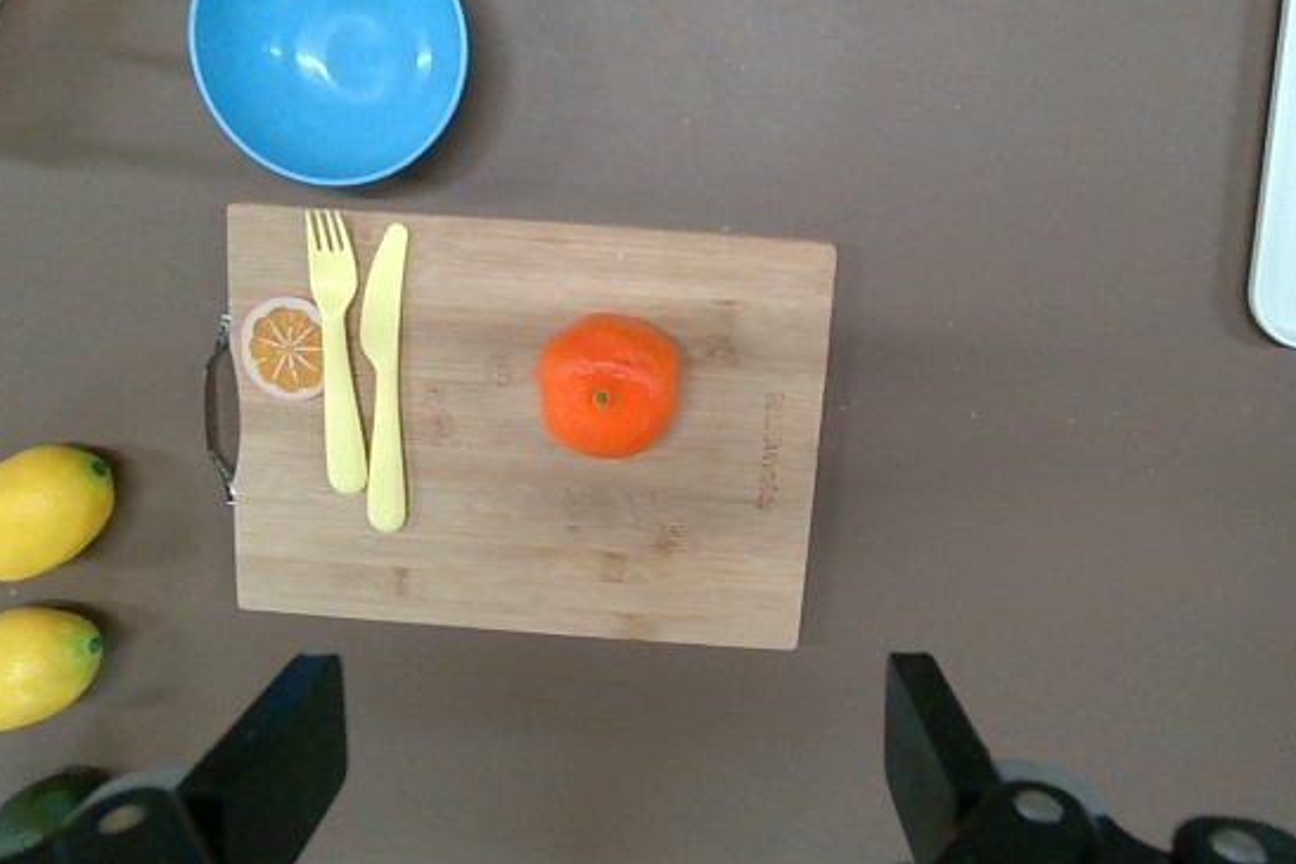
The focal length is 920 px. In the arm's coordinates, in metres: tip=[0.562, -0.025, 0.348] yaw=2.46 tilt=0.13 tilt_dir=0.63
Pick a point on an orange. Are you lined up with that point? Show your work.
Orange: pixel (607, 375)
Spot straight below the gripper: (676, 310)
Offset right in the image ≈ -0.033 m
Offset up in the image ≈ -0.020 m
Image right, in the arm's axes = (cos(yaw), sin(yaw)) = (cos(2.46), sin(2.46)) = (-0.777, 0.630)
Image up, in the arm's axes = (-sin(yaw), cos(yaw)) = (-0.630, -0.777)
Move = offset right × image right + offset up × image up = -0.033 × (-0.777, 0.630) + (-0.020) × (-0.630, -0.777) = (0.038, -0.005) m
Goal = tip + move = (0.562, -0.025) + (0.038, -0.005) = (0.600, -0.030) m
Distance to move = √(0.038² + (-0.005)²) = 0.038 m
Lined up (within 0.02 m)? 0.038 ≥ 0.02, so no
